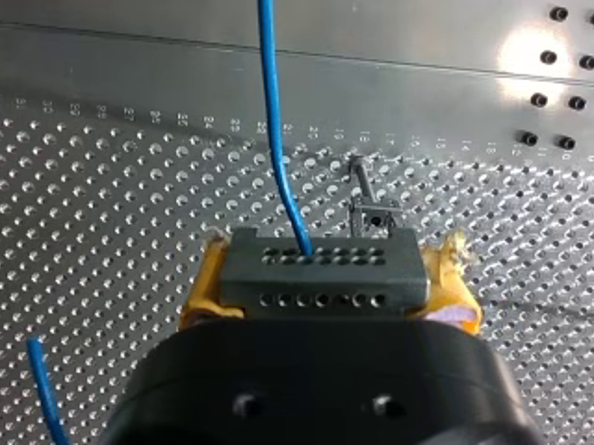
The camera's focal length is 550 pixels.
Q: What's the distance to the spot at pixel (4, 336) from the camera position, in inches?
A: 19.7
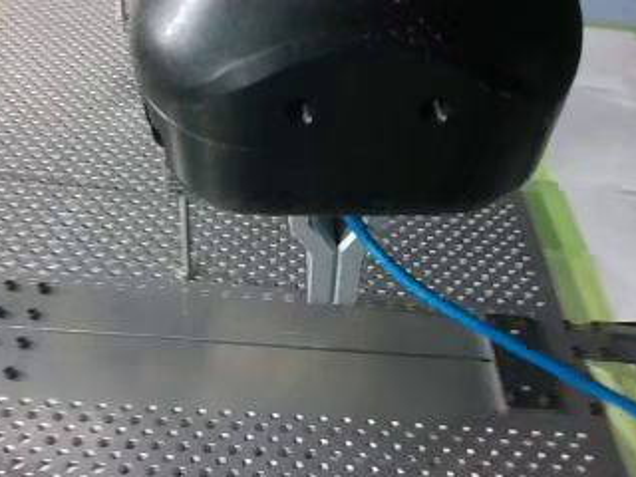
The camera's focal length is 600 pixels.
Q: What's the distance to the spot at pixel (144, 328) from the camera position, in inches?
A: 21.0
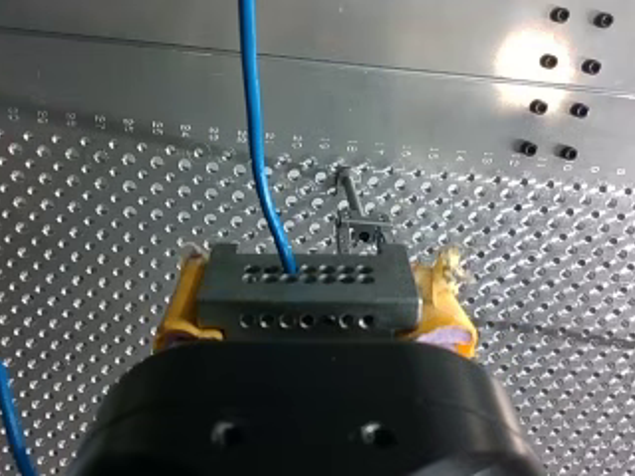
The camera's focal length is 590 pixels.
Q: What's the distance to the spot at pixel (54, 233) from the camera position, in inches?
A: 17.5
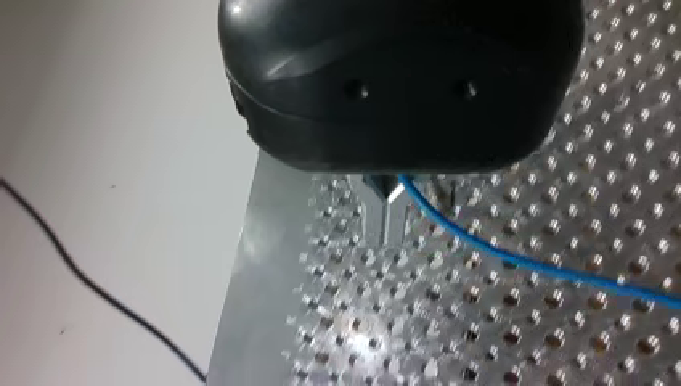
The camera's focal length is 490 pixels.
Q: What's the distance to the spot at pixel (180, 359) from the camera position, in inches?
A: 12.2
